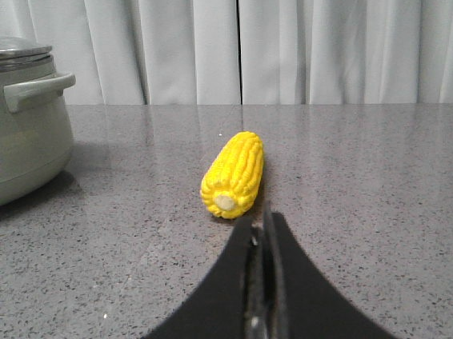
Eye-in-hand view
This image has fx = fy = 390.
**Question:** The corn left of the gripper?
**Answer:** Yes

**Question:** how far ahead of the gripper tips is the corn along its axis
**Answer:** 22 cm

